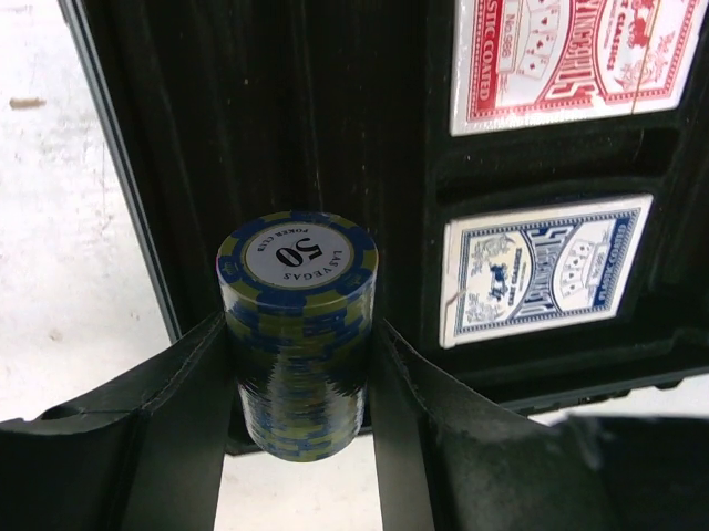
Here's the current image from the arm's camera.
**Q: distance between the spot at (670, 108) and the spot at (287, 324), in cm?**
18 centimetres

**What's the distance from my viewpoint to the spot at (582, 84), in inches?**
7 inches

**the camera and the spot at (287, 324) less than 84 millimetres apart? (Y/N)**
N

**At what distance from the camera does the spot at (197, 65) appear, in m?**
0.15 metres

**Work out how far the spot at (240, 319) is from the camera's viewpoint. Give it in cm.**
11 centimetres

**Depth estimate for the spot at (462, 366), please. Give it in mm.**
229 millimetres

